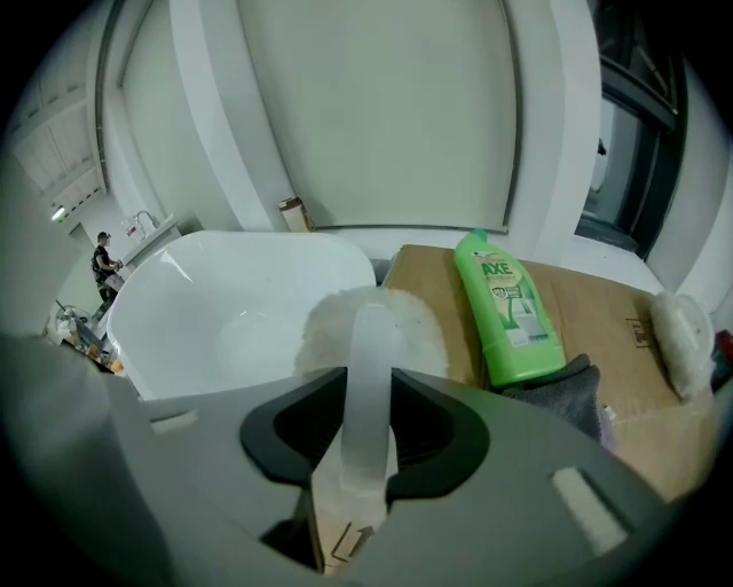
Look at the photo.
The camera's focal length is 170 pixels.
<question>What's the 3D distance the spot at pixel 245,315 to the spot at pixel 404,165?</question>
<answer>100.4 centimeters.</answer>
<question>From the camera, how far is the spot at pixel 233,180?</question>
<answer>48.1 centimeters.</answer>
<question>If I drew a straight line from the spot at pixel 233,180 to the spot at pixel 226,305, how long would it be?</question>
<answer>66.8 centimeters.</answer>
<question>distance from camera to the spot at pixel 226,305?</question>
<answer>81.8 centimeters.</answer>
<question>Could you estimate how far the spot at pixel 247,148 is from the camera?</question>
<answer>41.8 centimeters.</answer>
<question>Looking at this photo, is the spot at pixel 245,315 farther from the camera than the spot at pixel 298,138?</question>
<answer>Yes.</answer>
<question>Between the spot at pixel 298,138 and the spot at pixel 289,275, what's the distance?</question>
<answer>51.2 centimeters.</answer>
<question>Compute the depth of the spot at pixel 404,165 in camera coordinates.</question>
<answer>46.6 centimeters.</answer>
